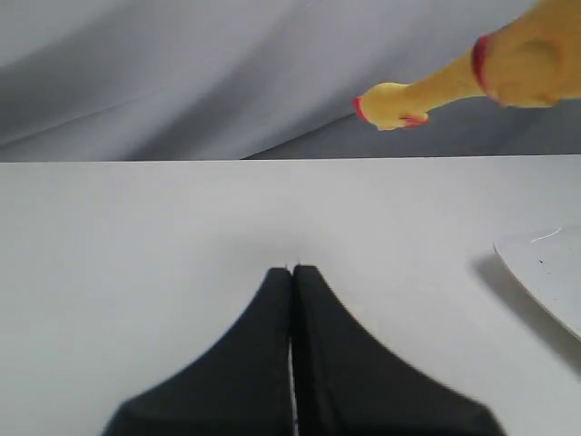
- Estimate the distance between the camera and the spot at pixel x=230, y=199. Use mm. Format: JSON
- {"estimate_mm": 546}
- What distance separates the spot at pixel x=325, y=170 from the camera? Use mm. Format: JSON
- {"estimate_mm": 619}
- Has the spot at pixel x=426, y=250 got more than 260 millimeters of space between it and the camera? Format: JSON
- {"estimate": true}
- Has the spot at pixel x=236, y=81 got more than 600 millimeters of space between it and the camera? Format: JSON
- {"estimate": true}
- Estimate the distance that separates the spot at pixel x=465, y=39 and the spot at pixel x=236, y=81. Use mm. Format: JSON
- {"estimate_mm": 417}
